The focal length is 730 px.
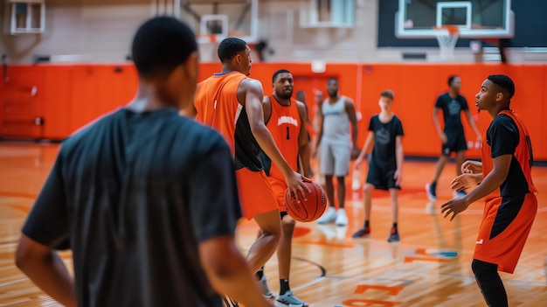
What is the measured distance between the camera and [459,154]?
12.2 metres

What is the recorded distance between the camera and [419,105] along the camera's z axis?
19422 mm

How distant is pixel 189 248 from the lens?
1.86 metres

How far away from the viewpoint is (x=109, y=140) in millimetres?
1943

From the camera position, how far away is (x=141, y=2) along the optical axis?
2298 cm

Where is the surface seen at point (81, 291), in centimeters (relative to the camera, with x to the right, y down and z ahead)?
(-52, 37, 198)

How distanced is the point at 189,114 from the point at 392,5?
15.8m

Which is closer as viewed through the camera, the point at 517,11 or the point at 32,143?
the point at 517,11

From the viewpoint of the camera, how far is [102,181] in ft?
6.28

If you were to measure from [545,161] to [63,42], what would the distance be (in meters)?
15.7

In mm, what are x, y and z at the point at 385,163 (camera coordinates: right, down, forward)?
(1334, 114, 8672)

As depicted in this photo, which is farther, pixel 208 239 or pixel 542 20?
pixel 542 20

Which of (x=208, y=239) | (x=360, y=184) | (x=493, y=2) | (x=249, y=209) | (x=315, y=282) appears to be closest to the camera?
(x=208, y=239)

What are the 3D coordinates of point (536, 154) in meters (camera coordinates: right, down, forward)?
(6.54, 0.02, 18.11)

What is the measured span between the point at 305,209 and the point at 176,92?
300 cm

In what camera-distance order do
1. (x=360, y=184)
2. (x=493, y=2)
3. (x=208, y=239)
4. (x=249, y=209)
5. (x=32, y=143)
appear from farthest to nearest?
(x=32, y=143), (x=493, y=2), (x=360, y=184), (x=249, y=209), (x=208, y=239)

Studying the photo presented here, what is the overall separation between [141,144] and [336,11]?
19.3 metres

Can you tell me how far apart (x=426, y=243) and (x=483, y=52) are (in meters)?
11.7

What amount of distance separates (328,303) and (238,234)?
321 cm

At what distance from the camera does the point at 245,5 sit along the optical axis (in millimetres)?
21094

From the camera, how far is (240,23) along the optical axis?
21172 mm

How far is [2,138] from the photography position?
83.0ft

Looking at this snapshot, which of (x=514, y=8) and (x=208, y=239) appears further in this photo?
(x=514, y=8)
